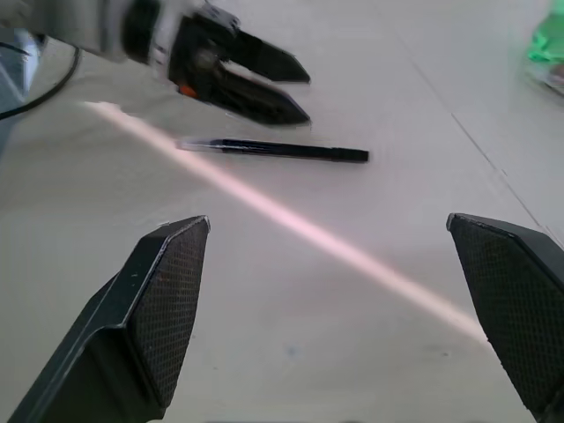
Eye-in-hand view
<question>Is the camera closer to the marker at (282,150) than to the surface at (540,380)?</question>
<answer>no</answer>
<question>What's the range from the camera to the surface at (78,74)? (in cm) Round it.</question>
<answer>~34 centimeters</answer>
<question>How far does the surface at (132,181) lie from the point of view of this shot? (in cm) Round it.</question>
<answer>~26 centimeters</answer>
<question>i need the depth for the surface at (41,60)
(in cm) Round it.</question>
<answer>~35 centimeters</answer>
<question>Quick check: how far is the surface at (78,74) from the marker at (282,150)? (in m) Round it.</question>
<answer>~0.23 meters</answer>
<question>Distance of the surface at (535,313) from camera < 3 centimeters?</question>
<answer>no</answer>
